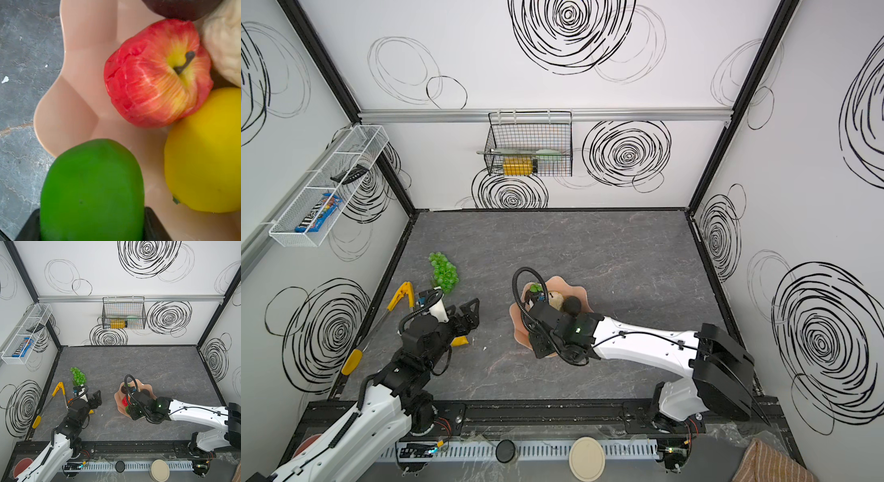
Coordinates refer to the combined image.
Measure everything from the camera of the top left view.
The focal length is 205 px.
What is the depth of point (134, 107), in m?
0.133
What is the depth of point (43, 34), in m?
0.239
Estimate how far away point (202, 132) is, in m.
0.124
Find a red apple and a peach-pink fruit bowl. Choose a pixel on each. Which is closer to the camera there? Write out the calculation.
Red apple: pixel (154, 78), depth ≈ 11.8 cm
Peach-pink fruit bowl: pixel (77, 24), depth ≈ 16.2 cm
Compare the depths: 11.8 < 16.2
Answer: red apple
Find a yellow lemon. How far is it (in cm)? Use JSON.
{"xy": [223, 151], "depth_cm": 11.8}
